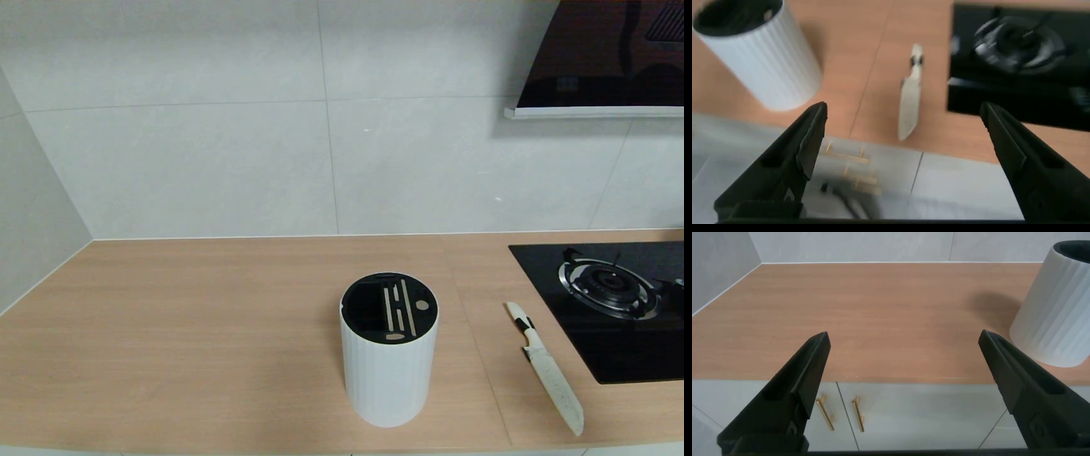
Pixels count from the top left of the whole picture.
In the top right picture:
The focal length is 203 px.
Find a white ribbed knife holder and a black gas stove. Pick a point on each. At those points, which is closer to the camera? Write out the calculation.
White ribbed knife holder: pixel (756, 53), depth ≈ 32.9 cm
Black gas stove: pixel (1021, 56), depth ≈ 52.3 cm
Comparison: 32.9 < 52.3
Closer to the camera: white ribbed knife holder
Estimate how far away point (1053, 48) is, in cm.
53.6
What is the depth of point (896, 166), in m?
0.655
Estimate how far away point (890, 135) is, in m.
0.427
